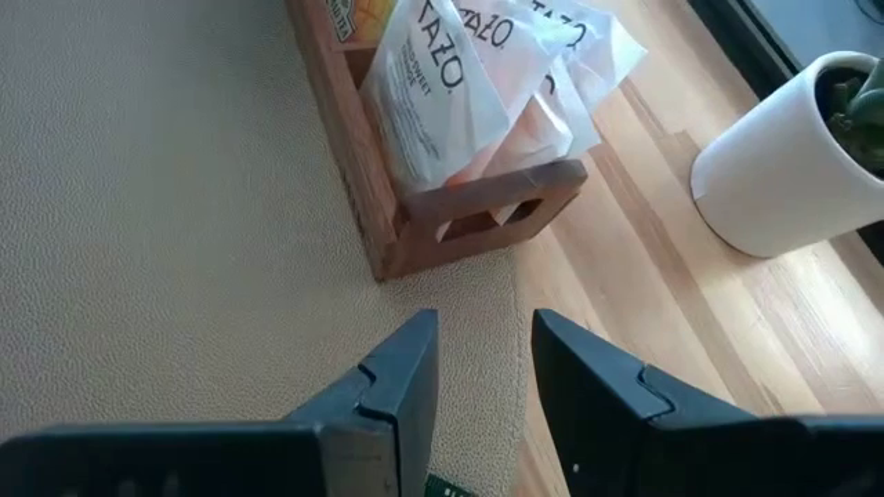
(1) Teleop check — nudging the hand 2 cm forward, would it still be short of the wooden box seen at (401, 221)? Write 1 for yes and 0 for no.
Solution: 1
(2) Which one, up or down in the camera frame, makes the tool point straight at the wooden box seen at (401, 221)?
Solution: Up.
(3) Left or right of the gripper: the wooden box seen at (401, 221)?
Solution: Left.
